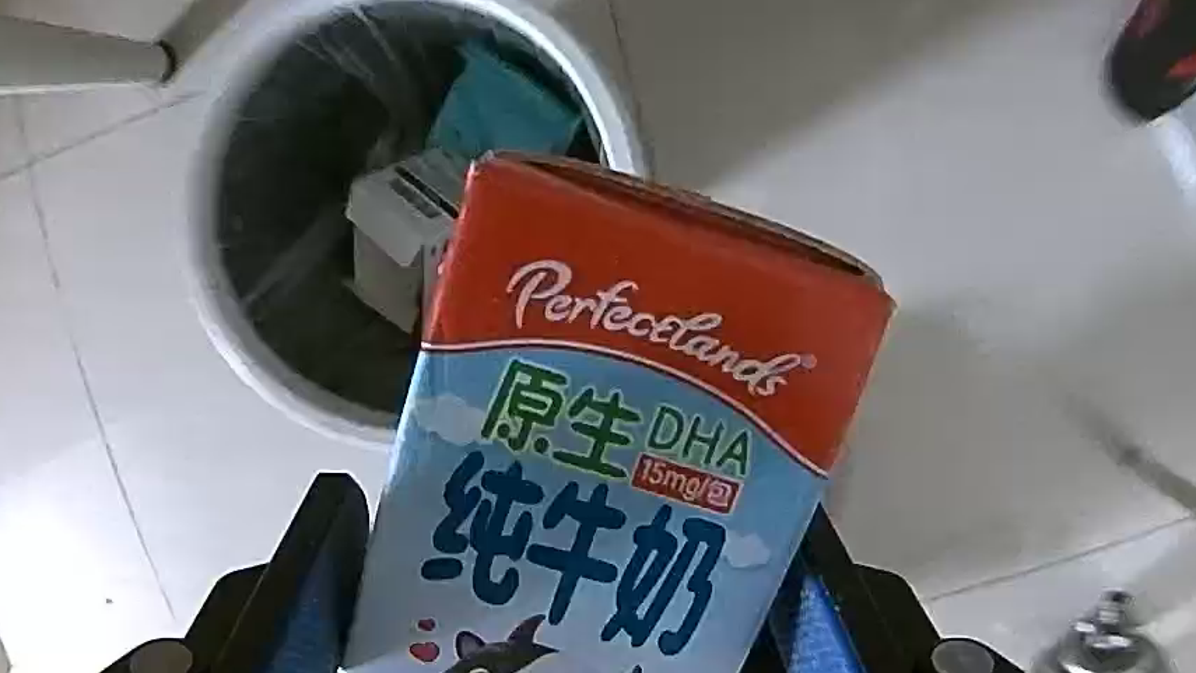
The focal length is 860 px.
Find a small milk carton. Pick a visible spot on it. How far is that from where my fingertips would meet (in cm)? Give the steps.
Where the fingertips would meet: at (562, 511), depth: about 12.9 cm
Small milk carton: at (638, 379), depth: about 9.2 cm
Forward = object depth - fingertip depth = 9.2 - 12.9 = -3.7 cm
Right of the fingertips: about 0.8 cm
Down from the fingertips: about -2.5 cm
Straight-line distance = sqrt(forward^2 + right^2 + down^2) = sqrt((-3.7)^2 + 0.8^2 + (-2.5)^2) = 4.5 cm
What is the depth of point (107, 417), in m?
0.809
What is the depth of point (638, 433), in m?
0.093
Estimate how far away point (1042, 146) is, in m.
0.639
